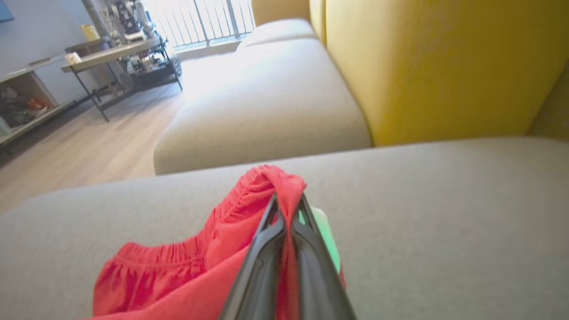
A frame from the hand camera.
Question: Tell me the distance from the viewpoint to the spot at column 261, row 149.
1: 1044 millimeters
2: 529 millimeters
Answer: 2

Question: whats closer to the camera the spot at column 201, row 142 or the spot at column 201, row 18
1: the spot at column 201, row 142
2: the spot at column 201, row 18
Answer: 1

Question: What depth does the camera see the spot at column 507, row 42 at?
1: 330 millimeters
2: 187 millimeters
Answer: 1

